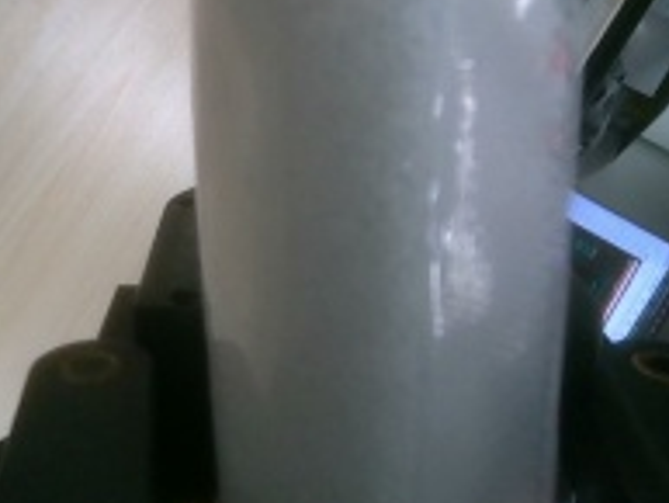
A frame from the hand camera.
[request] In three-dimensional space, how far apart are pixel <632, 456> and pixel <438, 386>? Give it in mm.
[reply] Approx. 18 mm
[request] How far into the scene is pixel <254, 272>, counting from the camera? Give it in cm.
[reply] Approx. 6.7 cm
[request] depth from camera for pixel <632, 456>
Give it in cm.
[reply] Approx. 6.9 cm
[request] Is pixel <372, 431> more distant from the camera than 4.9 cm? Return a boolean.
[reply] True
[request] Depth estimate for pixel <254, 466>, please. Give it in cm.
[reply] Approx. 7.1 cm
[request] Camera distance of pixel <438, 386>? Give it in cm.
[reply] Approx. 6.8 cm
